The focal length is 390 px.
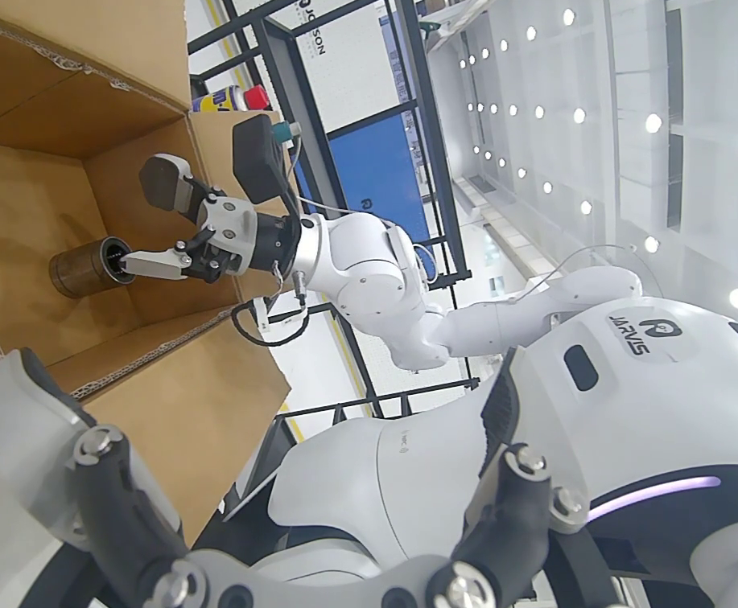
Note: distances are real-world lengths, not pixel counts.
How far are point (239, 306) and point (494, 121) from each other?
22.552ft

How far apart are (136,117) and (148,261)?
182 millimetres

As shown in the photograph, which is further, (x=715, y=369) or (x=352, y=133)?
(x=352, y=133)

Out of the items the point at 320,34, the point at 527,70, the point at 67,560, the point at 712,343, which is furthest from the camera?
the point at 527,70

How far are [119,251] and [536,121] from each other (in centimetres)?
654.2

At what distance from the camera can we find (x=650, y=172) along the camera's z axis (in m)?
4.714

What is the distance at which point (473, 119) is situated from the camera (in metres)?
6.386

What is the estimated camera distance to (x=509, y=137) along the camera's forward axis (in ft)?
20.704

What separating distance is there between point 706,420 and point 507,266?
583.4 cm

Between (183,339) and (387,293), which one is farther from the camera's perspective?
(387,293)

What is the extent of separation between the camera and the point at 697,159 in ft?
14.257

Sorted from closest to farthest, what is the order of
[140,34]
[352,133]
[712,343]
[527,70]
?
1. [140,34]
2. [712,343]
3. [352,133]
4. [527,70]

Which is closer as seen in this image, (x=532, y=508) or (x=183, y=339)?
(x=532, y=508)

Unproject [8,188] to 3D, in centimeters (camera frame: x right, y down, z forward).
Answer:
(-34.4, -11.4, 32.5)

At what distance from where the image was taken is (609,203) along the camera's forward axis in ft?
16.759

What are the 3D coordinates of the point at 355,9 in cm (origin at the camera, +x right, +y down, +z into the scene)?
(-4.0, -88.4, 119.0)

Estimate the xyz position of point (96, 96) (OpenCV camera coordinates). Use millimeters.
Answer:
(-237, -184, 313)

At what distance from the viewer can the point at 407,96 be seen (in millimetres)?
2874

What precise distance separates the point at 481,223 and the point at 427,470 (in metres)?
6.241

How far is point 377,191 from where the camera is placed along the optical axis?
3.205 metres

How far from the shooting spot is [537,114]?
5762 mm

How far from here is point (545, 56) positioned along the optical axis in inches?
210.20

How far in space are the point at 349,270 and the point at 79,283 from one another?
276 millimetres
